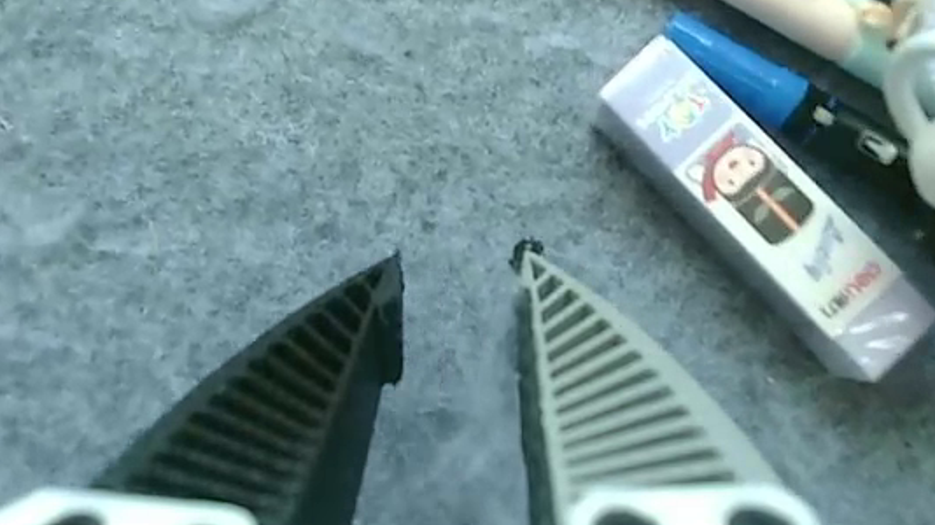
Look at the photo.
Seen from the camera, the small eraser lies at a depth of 5.0 inches.
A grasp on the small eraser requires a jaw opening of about 0.7 inches.
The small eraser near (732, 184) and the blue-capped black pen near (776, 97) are 0.8 inches apart.
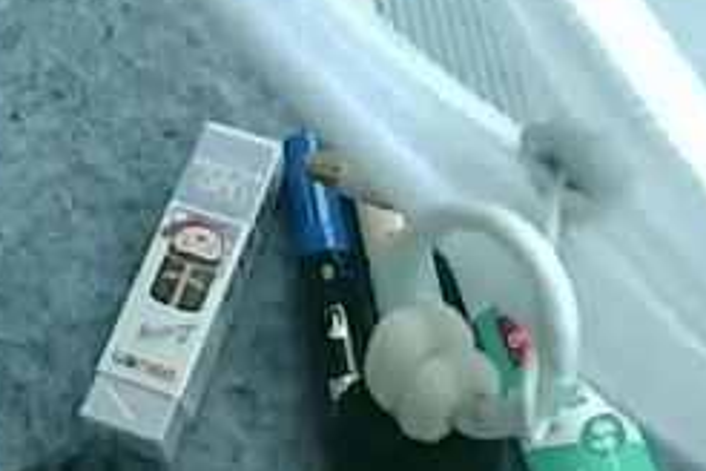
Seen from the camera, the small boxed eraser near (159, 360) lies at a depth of 8.7 inches.
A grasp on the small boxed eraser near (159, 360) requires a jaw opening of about 0.7 inches.
